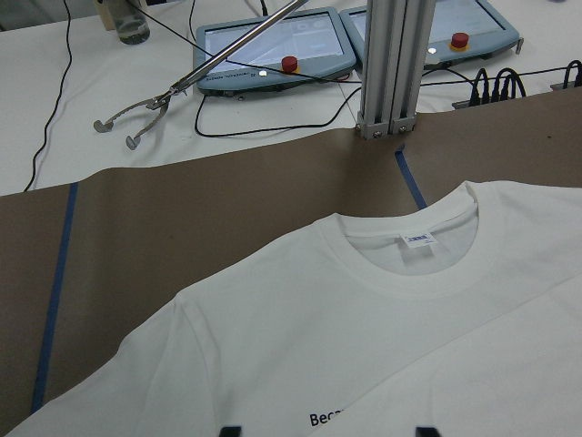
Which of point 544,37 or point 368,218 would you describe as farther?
point 544,37

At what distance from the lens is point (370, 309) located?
15.49 inches

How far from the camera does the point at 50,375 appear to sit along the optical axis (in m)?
0.379

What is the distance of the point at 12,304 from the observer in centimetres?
42.7

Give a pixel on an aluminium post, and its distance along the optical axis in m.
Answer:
[390, 65], 0.452 m

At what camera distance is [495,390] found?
34.0 cm

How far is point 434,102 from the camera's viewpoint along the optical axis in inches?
28.73

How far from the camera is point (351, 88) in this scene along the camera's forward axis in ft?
2.531

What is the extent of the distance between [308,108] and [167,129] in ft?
0.826

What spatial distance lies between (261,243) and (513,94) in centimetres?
46.4

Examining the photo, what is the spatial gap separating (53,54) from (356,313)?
0.918 m

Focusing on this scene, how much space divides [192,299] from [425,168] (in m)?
0.302

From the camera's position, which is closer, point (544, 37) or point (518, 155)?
point (518, 155)

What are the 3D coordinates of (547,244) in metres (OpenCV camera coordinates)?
(0.256, 0.027, 0.421)

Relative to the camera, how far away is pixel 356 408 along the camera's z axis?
1.116 ft

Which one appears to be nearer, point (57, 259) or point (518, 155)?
point (57, 259)

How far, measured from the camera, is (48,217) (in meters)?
0.496

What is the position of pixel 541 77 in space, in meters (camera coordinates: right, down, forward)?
(0.444, -0.248, 0.746)
